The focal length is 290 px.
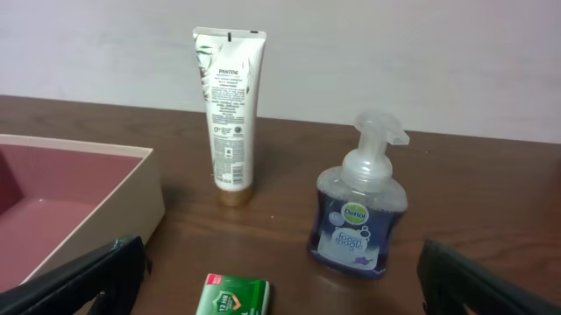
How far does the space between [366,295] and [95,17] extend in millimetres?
664

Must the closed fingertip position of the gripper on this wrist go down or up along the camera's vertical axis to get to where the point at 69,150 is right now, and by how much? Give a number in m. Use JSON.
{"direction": "up", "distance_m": 0.041}

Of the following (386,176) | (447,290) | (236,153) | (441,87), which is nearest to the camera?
(447,290)

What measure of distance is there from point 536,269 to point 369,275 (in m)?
0.195

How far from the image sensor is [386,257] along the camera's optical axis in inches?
10.70

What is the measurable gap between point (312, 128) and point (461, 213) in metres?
0.307

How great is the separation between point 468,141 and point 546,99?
0.147 metres

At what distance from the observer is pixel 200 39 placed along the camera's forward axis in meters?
0.291

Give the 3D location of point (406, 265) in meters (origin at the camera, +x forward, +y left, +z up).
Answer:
(0.305, -0.139, -0.118)

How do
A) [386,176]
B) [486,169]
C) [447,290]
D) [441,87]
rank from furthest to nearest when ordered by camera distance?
[441,87]
[486,169]
[386,176]
[447,290]

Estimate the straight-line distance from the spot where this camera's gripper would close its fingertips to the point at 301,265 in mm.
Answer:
221

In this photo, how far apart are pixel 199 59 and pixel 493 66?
0.525m

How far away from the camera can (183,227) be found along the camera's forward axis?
33.7 centimetres

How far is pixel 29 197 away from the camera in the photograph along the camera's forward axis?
1.172ft

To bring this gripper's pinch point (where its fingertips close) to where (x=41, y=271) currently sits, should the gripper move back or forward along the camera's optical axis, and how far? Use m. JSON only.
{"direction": "forward", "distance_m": 0.081}

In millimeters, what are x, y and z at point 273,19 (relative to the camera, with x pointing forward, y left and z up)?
(517, 7, 249)

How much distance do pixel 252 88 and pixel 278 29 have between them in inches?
10.73

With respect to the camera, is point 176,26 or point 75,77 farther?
point 75,77

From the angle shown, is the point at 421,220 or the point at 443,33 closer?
the point at 421,220

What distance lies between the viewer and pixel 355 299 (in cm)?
26.8

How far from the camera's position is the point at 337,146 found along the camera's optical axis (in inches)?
20.94

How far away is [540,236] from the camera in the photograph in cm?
35.5

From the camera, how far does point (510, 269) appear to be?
307mm

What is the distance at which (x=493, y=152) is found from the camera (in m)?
0.545

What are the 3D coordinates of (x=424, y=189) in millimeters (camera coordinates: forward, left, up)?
(429, -223, -50)

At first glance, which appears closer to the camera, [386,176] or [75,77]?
[386,176]

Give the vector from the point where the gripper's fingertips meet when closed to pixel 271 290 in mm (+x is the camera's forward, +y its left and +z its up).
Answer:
(176, 6, -94)
